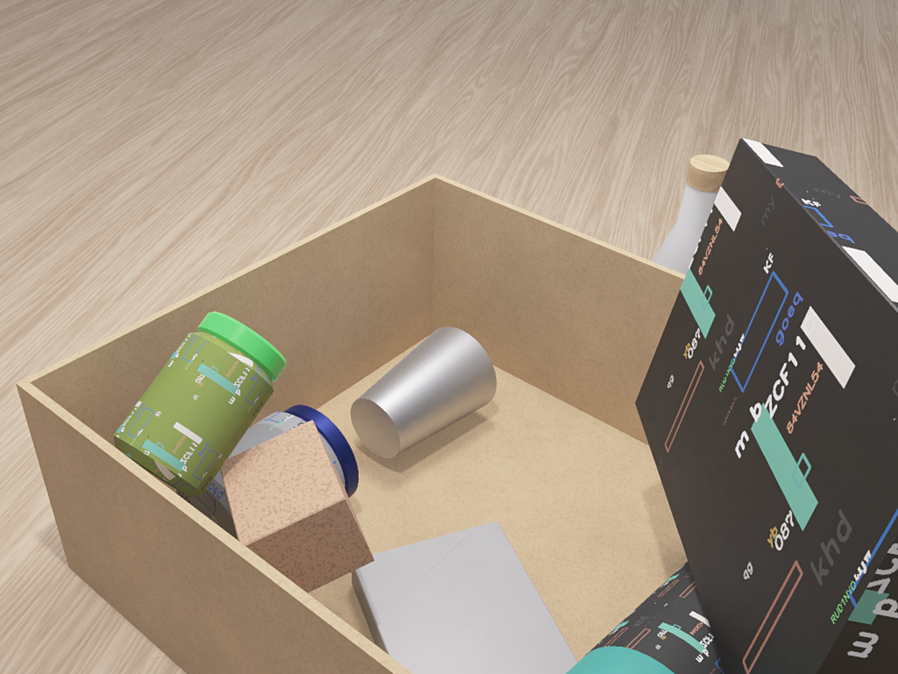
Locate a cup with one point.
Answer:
(424, 392)

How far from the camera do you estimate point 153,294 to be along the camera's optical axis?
3.304ft

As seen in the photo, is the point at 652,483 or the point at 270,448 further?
the point at 652,483

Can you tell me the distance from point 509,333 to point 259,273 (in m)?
0.250

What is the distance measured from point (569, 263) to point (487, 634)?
12.18 inches

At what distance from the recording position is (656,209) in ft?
3.893

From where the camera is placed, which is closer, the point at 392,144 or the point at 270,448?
the point at 270,448

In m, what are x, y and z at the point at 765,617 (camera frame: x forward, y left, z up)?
(0.459, -0.146, -0.130)

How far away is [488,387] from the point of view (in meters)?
0.825

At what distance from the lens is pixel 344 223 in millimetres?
792

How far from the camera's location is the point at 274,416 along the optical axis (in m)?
0.724

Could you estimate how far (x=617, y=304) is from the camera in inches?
31.12

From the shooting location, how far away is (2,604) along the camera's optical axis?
2.256ft

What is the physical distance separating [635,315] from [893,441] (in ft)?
1.313

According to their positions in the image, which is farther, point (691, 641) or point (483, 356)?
point (483, 356)

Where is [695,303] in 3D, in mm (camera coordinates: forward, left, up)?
(627, -156, 21)

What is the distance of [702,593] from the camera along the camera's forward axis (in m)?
0.530

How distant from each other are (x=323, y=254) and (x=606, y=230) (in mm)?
456
